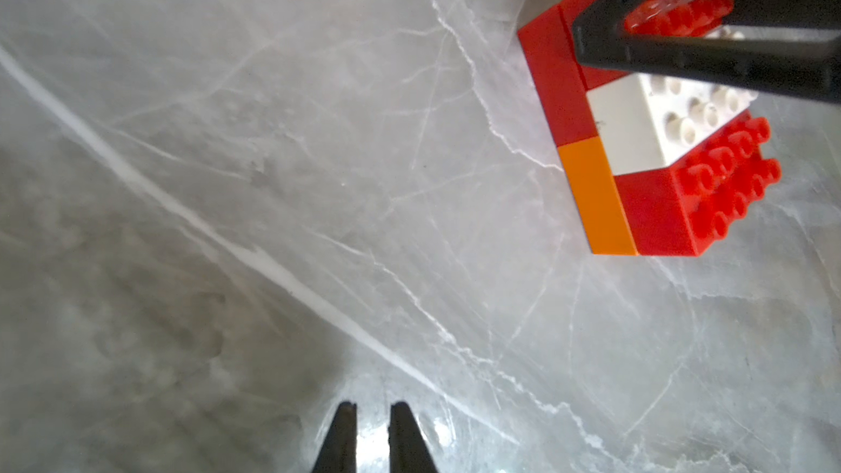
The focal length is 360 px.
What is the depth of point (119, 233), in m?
0.093
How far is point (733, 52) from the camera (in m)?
0.093
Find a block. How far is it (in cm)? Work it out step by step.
Position in the image: (584, 159)
Edges: (578, 142), (616, 254)
Span in pixels = √((616 − 578)² + (254 − 142)²) = 118 px
True span ≈ 4.7 cm
Depth = focal length × true span ÷ span in pixels = 360 × 4.7 ÷ 118 = 14.3 cm
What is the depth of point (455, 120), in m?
0.136
